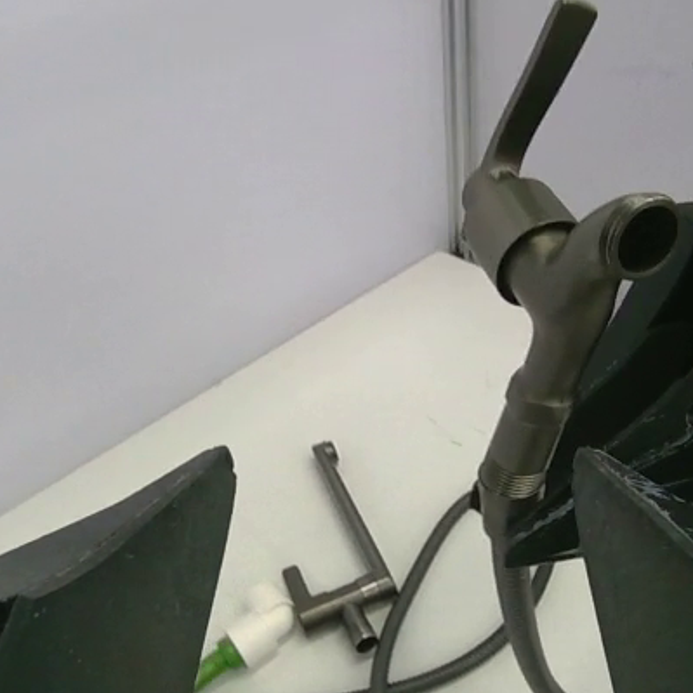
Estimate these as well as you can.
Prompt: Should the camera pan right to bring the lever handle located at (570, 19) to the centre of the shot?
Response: Yes.

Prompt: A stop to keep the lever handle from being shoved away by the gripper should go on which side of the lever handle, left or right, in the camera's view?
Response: Right.

